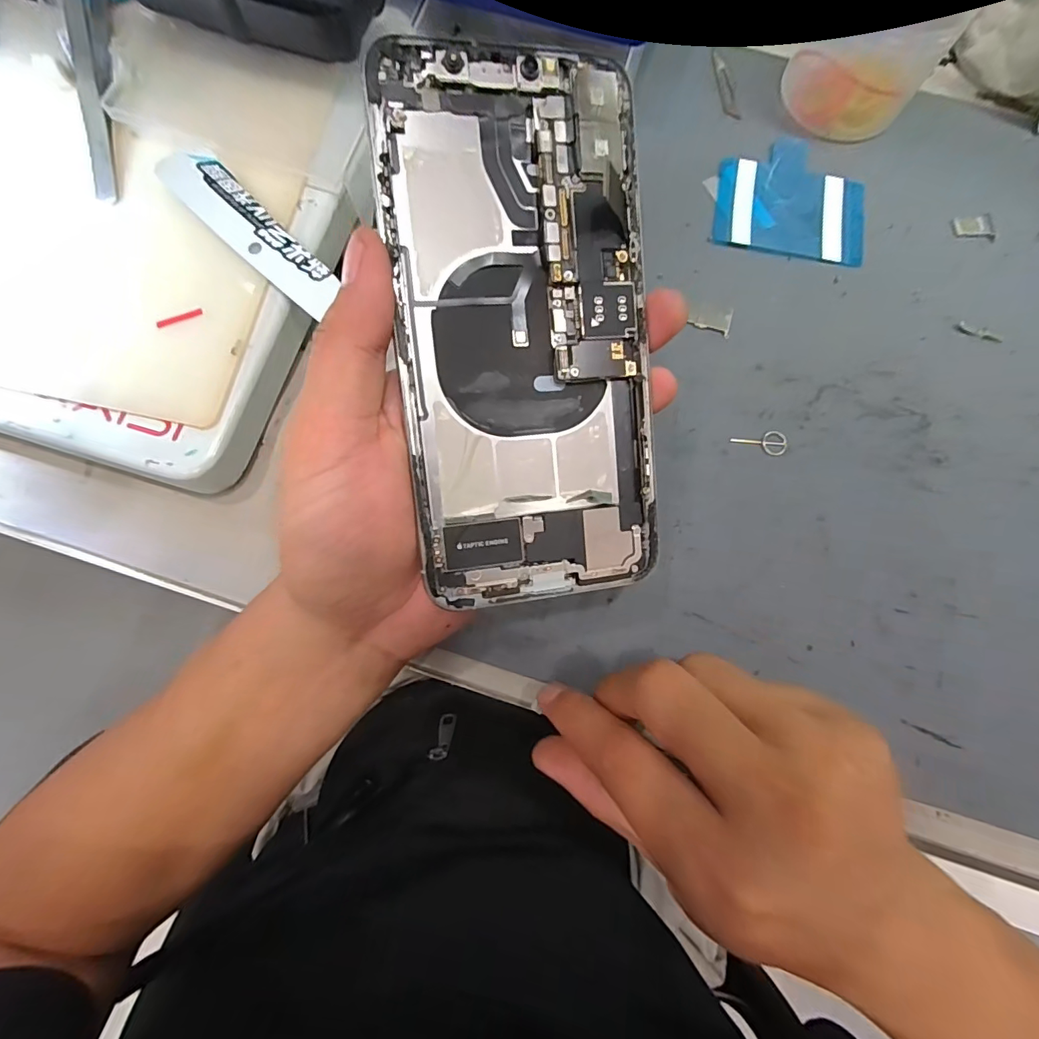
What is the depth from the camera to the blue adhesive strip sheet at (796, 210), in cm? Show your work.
Opposite edges: (714, 205), (864, 205)
Actual size parallel to the image plane ≈ 7.5 cm
Size in pixels = 864 - 714 = 150 px
Focal length ≈ 480 px
Distance = focal length × actual size / size in pixels = 480 × 7.5 / 150 = 24.0 cm
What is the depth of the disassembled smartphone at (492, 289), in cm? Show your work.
Opposite edges: (488, 43), (535, 600)
Actual size parallel to the image plane ≈ 16.7 cm
Size in pixels = √((535 - 488)² + (600 - 43)²) = 559 px
Distance = focal length × actual size / size in pixels = 480 × 16.7 / 559 = 14.3 cm
